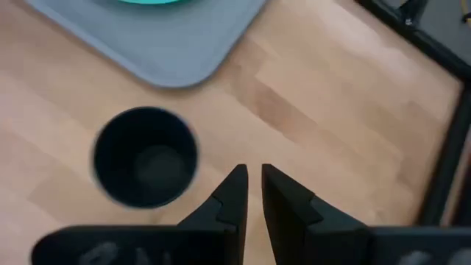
In the left-right direction, how far is the dark navy cylindrical cup at (145,156) from the fingers? Use a full sentence.
The arm's lateral step to align the jaws with the dark navy cylindrical cup at (145,156) is 0.117 m to the left.
How far ahead along the tool axis is the dark navy cylindrical cup at (145,156) from the TCP? Use a full sentence.
Looking down the gripper's axis, the fingertips are behind the dark navy cylindrical cup at (145,156) by 0.159 m.
